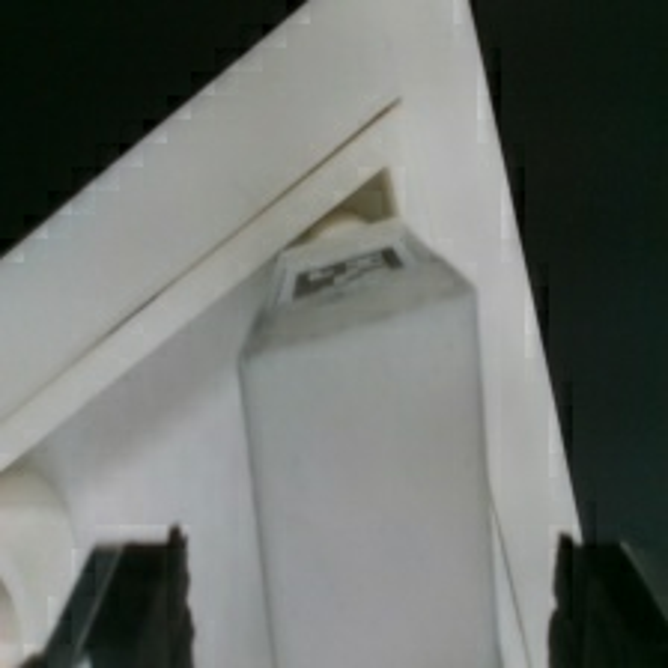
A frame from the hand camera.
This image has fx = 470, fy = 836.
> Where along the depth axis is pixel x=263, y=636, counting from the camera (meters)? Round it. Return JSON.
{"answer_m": 0.16}
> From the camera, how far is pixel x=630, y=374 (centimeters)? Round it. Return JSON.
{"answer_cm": 16}
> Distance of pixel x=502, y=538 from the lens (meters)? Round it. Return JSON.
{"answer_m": 0.13}
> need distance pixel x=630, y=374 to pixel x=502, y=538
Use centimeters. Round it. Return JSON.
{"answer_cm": 6}
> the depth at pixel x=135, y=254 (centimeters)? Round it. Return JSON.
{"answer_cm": 12}
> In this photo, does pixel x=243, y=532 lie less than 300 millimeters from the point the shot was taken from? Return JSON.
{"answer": true}
